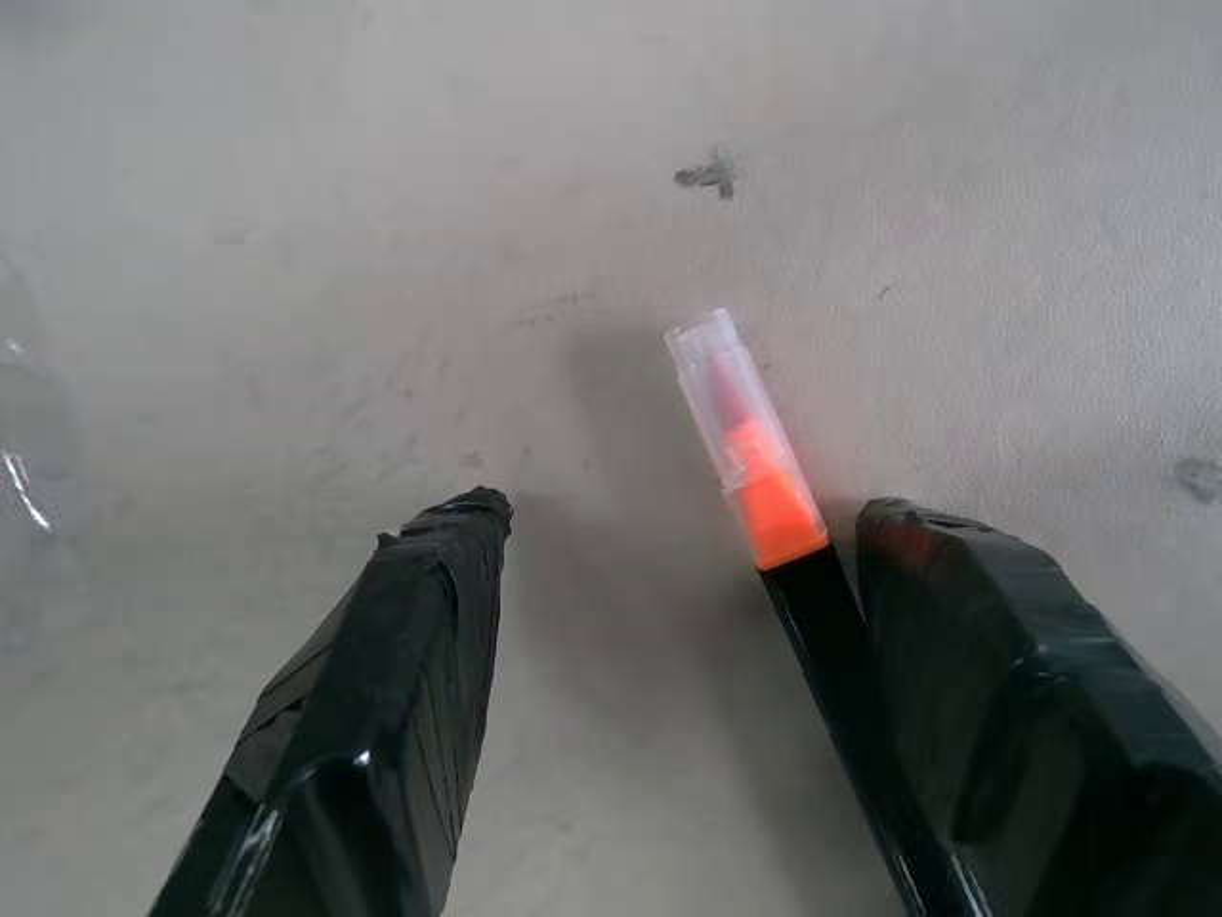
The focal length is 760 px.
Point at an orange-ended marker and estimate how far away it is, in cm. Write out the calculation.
Location: (766, 488)
Edge pixels: (692, 323), (797, 559)
Apparent span = sqrt((797 - 692)**2 + (559 - 323)**2) = 258 px
Real span ~ 3.4 cm
Depth = focal length * real span / apparent span = 760 * 3.4 / 258 = 10.0 cm
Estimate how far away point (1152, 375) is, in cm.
9.6
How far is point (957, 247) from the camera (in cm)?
10.1
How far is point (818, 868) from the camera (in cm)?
9.2
